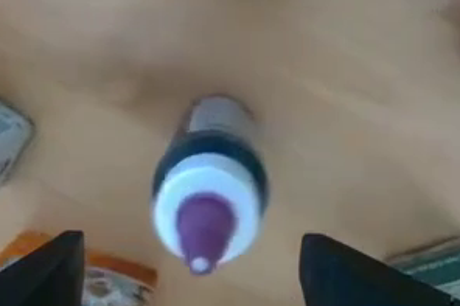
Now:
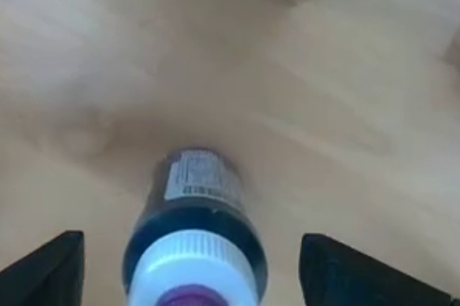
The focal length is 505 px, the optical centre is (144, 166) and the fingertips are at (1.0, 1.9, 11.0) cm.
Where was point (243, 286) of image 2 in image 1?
[249, 198]
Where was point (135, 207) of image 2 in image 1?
[163, 145]
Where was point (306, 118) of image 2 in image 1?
[316, 69]
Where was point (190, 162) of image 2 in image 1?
[211, 105]
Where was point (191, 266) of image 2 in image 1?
[207, 178]
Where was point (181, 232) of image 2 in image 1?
[200, 154]
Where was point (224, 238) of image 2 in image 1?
[234, 160]
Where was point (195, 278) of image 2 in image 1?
[210, 187]
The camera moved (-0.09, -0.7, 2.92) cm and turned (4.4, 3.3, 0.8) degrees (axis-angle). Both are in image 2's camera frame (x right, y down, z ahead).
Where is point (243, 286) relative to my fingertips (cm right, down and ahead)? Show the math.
Match in image 1: (249, 198)
Lens distortion: small
Corrected for the turn = (249, 198) rotated by (-4.4, -3.3, -0.8) degrees = (220, 235)
Disparity in y = 235 - 286 = -51 px
Pixels from centre = 235 - 166 = 69 px
Depth = (focal length * move down - pixels from centre * move ahead) / disparity = (505 * (-0.7) - 69 * 2.92) / (-51) = (-353.5 - 201.48) / (-51) = -554.98 / (-51) = 10.9 cm
Right of the camera = (x - centre x) * depth / focal length = (243 - 144) * 10.9 / 505 = 2.1 cm
Down from the camera = (y - centre y) * depth / focal length = (286 - 166) * 10.9 / 505 = 2.6 cm
From the fingertips = (right, down, depth) - fingertips = (2.1, 2.6, 10.9) - (1.0, 1.9, 11.0) = (1.1, 0.7, -0.1) cm
Between the fingers? yes
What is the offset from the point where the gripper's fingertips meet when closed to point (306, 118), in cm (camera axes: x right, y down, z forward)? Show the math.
Match in image 1: (316, 69)
Lens distortion: small
Corrected for the turn = (316, 69) rotated by (-4.4, -3.3, -0.8) degrees = (281, 108)
Disparity in x = 281 - 306 = -25 px
Pixels from centre = 281 - 144 = 137 px
Depth = (focal length * move right - pixels from centre * move ahead) / disparity = (505 * (-0.09) - 137 * 2.92) / (-25) = (-45.45 - 400.04) / (-25) = -445.49 / (-25) = 17.8 cm
Right of the camera = (x - centre x) * depth / focal length = (306 - 144) * 17.8 / 505 = 5.7 cm
Down from the camera = (y - centre y) * depth / focal length = (118 - 166) * 17.8 / 505 = -1.7 cm
From the fingertips = (right, down, depth) - fingertips = (5.7, -1.7, 17.8) - (1.0, 1.9, 11.0) = (4.7, -3.6, 6.8) cm
Between the fingers? no
